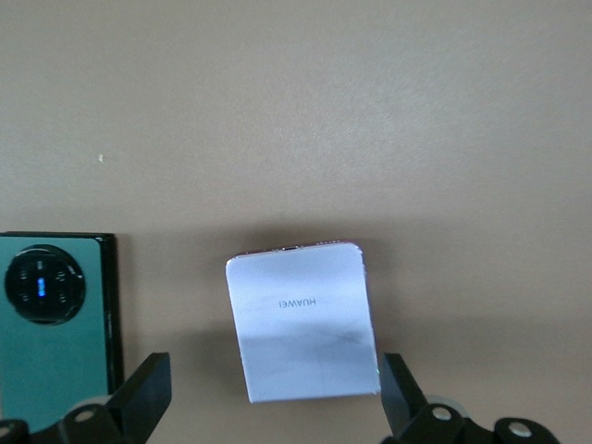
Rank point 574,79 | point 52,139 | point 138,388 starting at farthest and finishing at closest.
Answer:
point 52,139 > point 574,79 > point 138,388

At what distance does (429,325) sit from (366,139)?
110 mm

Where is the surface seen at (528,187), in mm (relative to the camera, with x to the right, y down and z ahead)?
(122, -21, 189)

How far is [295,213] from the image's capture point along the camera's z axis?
0.656 ft

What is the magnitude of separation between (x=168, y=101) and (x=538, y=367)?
254mm

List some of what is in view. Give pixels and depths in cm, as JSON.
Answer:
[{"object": "dark green phone", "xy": [55, 325], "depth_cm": 20.5}]

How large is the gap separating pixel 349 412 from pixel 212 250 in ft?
0.412

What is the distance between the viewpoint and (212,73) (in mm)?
194

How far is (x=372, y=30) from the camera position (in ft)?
0.609

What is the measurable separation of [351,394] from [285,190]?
11.7cm

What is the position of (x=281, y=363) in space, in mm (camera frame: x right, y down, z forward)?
(-9, 74, 194)

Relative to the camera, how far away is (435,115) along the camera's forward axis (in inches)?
7.42

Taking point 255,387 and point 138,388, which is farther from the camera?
point 255,387

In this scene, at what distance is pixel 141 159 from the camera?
0.662 ft

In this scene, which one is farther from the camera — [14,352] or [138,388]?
[14,352]

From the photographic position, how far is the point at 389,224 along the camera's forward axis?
0.197 meters

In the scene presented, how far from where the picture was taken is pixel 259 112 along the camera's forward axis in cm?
19.4

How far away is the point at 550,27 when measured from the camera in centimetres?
18.0
